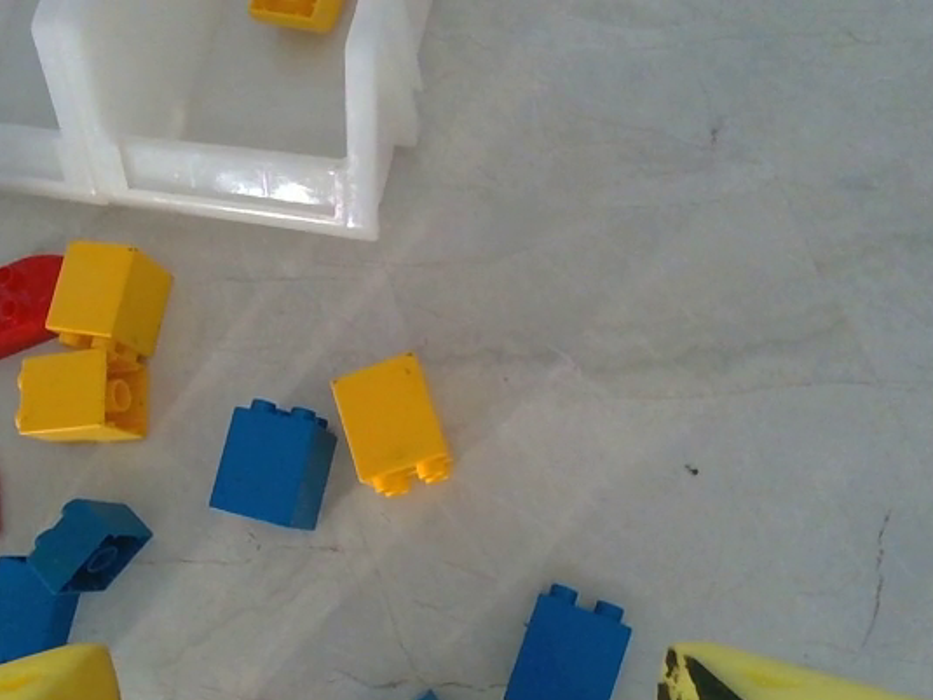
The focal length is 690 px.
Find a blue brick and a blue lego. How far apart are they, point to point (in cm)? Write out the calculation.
Blue brick: pixel (571, 653), depth ~ 22.6 cm
Blue lego: pixel (276, 458), depth ~ 24.4 cm
Difference in the image plane ~ 11.9 cm
Depth difference = 24.4 - 22.6 = 1.8 cm
Total distance = sqrt(difference in the image plane**2 + depth difference**2) = sqrt(11.9**2 + 1.8**2) = 12.0 cm
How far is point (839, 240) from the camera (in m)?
0.247
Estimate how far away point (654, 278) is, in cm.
25.9
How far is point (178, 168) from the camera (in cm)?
26.6
